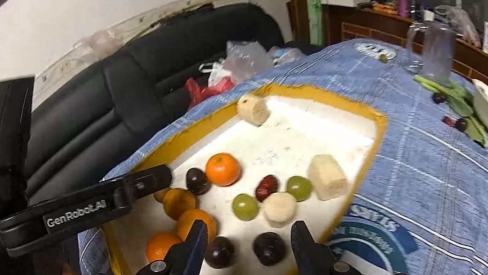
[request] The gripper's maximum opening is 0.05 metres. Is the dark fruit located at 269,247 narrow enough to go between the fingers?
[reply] Yes
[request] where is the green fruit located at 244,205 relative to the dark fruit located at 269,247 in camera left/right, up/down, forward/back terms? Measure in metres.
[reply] 0.019 to the left, 0.027 up, 0.033 forward
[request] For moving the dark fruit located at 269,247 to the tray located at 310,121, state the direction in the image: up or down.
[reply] up
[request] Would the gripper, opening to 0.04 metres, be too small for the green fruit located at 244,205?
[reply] No
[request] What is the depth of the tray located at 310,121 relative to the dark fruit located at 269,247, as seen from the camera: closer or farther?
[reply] farther
